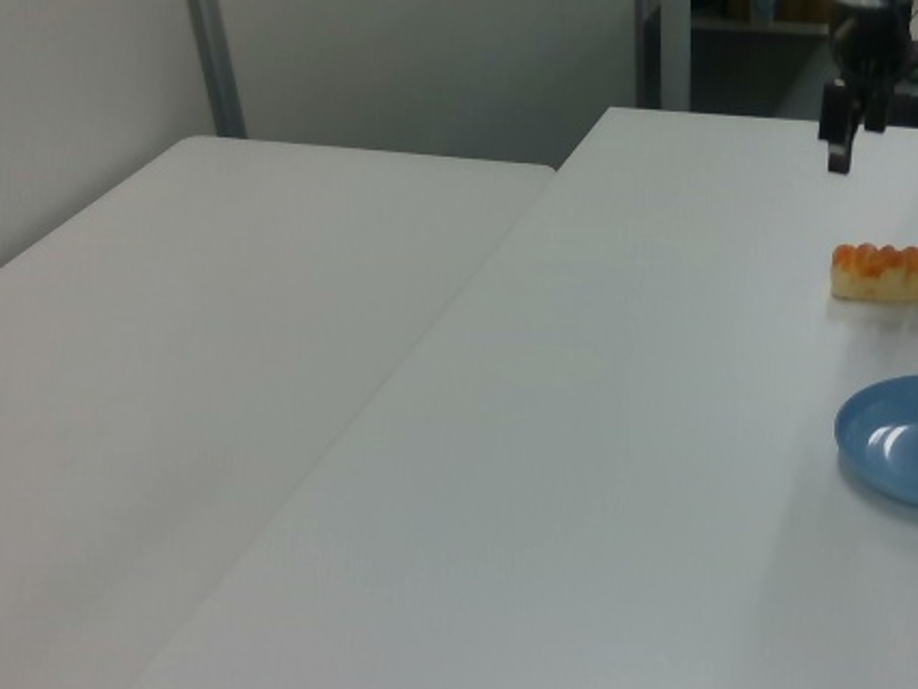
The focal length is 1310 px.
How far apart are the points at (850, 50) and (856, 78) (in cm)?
2.7
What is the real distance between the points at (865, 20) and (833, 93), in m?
0.069
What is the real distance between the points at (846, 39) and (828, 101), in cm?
5.8
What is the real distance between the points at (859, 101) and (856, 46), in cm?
6.2
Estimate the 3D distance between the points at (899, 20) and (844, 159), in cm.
13.9
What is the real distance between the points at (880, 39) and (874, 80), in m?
0.047
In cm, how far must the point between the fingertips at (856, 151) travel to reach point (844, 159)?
5.5
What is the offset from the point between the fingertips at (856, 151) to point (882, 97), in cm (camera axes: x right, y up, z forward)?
2.6, 5.4, -0.2
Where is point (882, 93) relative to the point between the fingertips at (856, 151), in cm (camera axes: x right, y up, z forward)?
2.5, 5.7, -0.4
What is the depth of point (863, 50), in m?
1.215
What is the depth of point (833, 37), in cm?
123.0
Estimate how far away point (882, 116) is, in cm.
133.5
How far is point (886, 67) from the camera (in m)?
1.260
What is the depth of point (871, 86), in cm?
124.6
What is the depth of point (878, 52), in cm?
121.5
